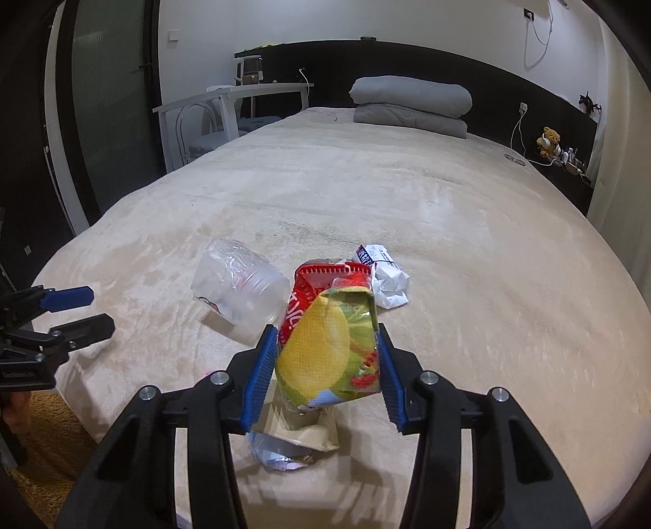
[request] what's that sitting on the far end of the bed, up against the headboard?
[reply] folded grey bedding or pillows
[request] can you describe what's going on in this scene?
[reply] a gripper with blue pads is holding a colorful crumpled snack packet over a big bed with a cream cover. a clear plastic container and some other crumpled wrappers are lying on the bed nearby. behind it there's a dark headboard, folded grey bedding and a small white table.
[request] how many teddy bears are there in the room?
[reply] just one
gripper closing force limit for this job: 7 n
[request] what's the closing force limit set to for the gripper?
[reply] the gripper's closing force limit is 7 n.
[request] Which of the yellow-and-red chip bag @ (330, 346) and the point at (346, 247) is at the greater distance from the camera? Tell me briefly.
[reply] It would be the point at (346, 247).
